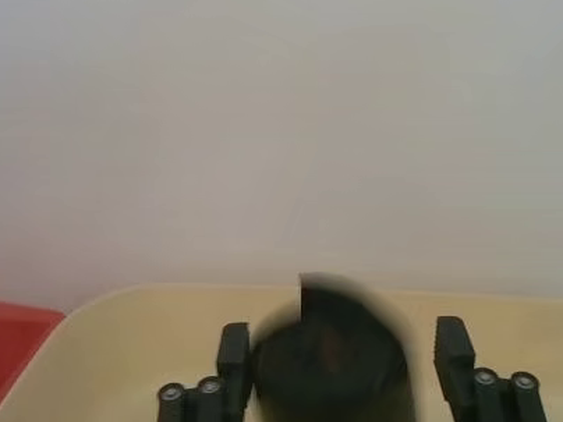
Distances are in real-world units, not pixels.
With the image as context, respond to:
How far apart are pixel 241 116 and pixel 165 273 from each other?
12.2 cm

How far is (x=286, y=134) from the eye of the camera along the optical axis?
297 mm

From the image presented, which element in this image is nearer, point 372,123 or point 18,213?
point 372,123

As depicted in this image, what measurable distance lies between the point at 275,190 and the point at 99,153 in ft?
0.342

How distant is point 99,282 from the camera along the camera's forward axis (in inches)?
14.60

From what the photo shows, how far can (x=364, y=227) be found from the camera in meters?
0.318

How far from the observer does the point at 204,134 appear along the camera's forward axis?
12.03 inches

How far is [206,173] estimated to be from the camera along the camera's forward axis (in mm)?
318

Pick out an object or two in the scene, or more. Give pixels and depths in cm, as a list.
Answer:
- bag [332,390]: 14.7 cm

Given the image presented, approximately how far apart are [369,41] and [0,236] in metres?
0.269

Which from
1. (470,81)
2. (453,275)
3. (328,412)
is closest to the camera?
(328,412)

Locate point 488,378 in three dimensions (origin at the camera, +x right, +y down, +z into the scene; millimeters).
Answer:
(57, 46, 146)

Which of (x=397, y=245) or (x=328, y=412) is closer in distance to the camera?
(x=328, y=412)

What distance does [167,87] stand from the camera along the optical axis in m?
0.295

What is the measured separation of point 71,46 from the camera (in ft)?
0.964

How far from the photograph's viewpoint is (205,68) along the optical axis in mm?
287

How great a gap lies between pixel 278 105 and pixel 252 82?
17 millimetres

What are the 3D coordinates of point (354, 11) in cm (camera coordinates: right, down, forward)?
(3.5, -9.4, 25.8)
